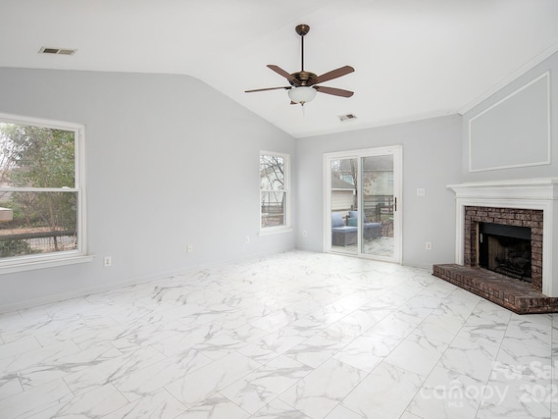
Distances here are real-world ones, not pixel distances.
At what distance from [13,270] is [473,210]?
222 inches

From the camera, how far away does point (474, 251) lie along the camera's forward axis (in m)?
4.48

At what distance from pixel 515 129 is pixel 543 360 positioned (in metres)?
2.53

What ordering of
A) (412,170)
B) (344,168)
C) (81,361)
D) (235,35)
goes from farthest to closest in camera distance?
(344,168), (412,170), (235,35), (81,361)

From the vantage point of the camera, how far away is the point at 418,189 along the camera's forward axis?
5187 mm

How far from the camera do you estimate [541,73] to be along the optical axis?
10.7 feet

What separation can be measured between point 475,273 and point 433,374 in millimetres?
2482

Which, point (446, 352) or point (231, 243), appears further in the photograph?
point (231, 243)

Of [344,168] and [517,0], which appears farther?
[344,168]

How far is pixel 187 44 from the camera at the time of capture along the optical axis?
369 centimetres

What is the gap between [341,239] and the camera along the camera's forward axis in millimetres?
6412

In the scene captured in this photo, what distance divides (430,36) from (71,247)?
472cm

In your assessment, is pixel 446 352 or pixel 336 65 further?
pixel 336 65

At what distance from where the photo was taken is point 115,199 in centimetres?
418

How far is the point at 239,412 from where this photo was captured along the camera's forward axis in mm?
1798

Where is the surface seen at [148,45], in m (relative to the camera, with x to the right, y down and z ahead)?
(-1.43, -1.80, 3.51)

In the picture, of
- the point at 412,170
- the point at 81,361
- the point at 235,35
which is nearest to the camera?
the point at 81,361

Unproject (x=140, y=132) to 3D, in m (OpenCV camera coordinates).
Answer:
(-1.91, -1.06, 4.41)

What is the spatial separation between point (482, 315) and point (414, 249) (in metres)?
2.15

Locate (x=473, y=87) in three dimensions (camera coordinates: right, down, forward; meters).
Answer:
(2.47, -1.55, 4.06)

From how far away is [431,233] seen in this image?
5054 mm

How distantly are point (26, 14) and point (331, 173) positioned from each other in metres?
5.02

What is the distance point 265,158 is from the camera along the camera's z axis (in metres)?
6.38
